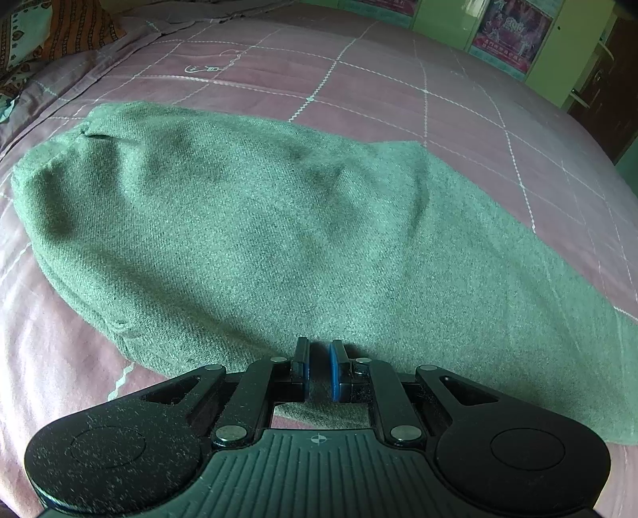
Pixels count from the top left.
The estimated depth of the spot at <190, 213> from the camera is 19.6 centimetres.
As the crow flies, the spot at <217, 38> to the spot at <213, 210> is 51.8 centimetres.
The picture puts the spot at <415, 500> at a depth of 4.1 centimetres.
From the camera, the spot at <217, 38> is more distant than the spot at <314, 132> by 17.2 centimetres.
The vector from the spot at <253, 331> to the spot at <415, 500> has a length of 13.6 centimetres.
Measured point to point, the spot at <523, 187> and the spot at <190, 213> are 39.9 centimetres apart.
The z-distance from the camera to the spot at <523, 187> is 32.7 centimetres.
